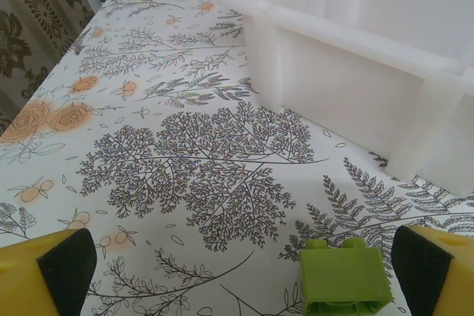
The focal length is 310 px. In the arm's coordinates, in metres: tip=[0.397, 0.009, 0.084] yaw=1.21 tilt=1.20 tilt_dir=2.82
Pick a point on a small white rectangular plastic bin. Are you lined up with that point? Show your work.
Small white rectangular plastic bin: at (404, 72)
Where the gripper would land if lowered straight down: (259, 300)
Offset right in the image: about 0.071 m
Offset up in the image: about 0.066 m
Image right, in the arm's axes = (cos(yaw), sin(yaw)) = (cos(1.21), sin(1.21)) = (0.353, 0.936)
Image up, in the arm's axes = (-sin(yaw), cos(yaw)) = (-0.936, 0.353)
Move = offset right * image right + offset up * image up = 0.071 * (0.353, 0.936) + 0.066 * (-0.936, 0.353) = (-0.037, 0.090) m
New position = tip + move = (0.397, 0.009) + (-0.037, 0.090) = (0.360, 0.099) m
Distance to move = sqrt((-0.037)^2 + 0.090^2) = 0.097 m
Lined up (within 0.02 m)? 0.097 >= 0.02, so no
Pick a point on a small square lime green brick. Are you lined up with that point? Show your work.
Small square lime green brick: at (345, 281)
Where the gripper would land if lowered straight down: (259, 300)
Offset right in the image: about 0.035 m
Offset up in the image: about -0.003 m
Image right, in the arm's axes = (cos(yaw), sin(yaw)) = (cos(1.21), sin(1.21)) = (0.353, 0.936)
Image up, in the arm's axes = (-sin(yaw), cos(yaw)) = (-0.936, 0.353)
Move = offset right * image right + offset up * image up = 0.035 * (0.353, 0.936) + (-0.003) * (-0.936, 0.353) = (0.015, 0.032) m
New position = tip + move = (0.397, 0.009) + (0.015, 0.032) = (0.412, 0.041) m
Distance to move = sqrt(0.015^2 + 0.032^2) = 0.035 m
Lined up (within 0.02 m)? 0.035 >= 0.02, so no
